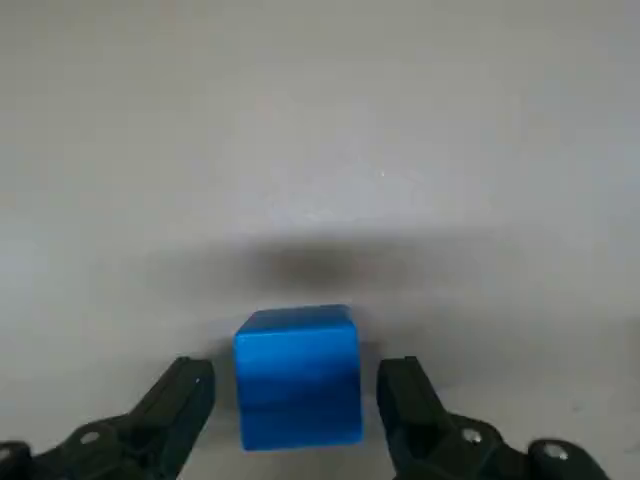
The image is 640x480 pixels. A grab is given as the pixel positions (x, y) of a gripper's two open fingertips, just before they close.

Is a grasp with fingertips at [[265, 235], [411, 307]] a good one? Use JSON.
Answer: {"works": false, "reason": "slips"}

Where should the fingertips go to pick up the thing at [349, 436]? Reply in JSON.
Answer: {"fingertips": [[225, 368], [377, 361]]}

